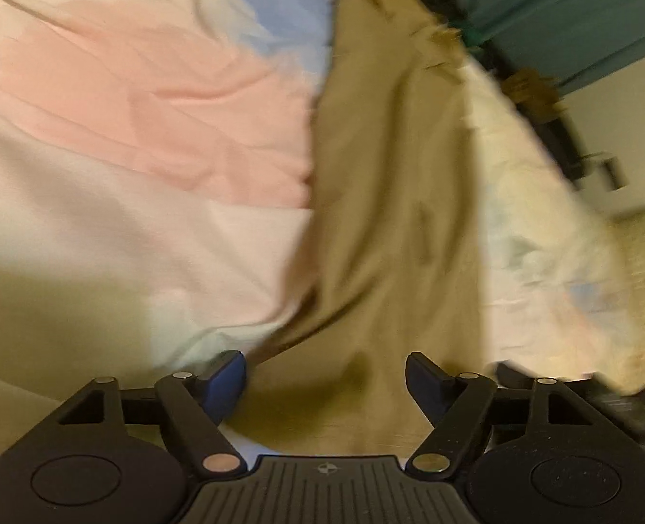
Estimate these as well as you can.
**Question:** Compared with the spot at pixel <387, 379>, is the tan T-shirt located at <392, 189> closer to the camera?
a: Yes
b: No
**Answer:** b

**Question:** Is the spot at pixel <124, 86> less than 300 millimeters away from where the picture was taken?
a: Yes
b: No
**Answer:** a

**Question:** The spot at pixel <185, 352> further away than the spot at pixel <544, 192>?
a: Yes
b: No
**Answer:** b

